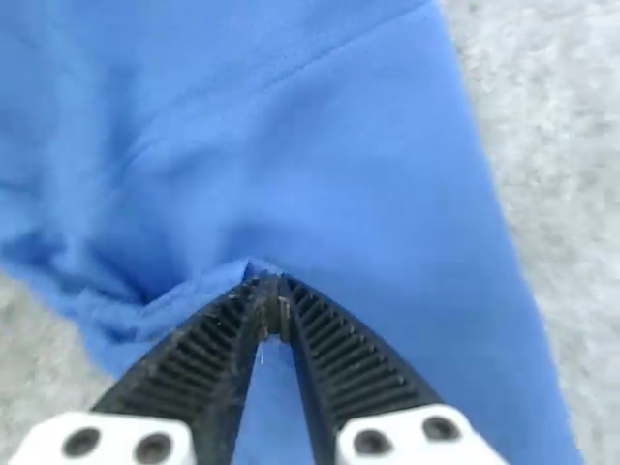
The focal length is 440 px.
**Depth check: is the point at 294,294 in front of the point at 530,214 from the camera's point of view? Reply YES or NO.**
YES

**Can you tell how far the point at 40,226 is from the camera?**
0.135 metres

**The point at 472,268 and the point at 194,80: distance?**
0.100 metres

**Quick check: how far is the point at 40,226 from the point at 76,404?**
0.066 metres

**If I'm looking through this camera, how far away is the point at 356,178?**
0.132 metres

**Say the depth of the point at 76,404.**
0.156 metres

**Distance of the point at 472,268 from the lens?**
0.136 metres

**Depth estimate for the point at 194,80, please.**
0.125 metres

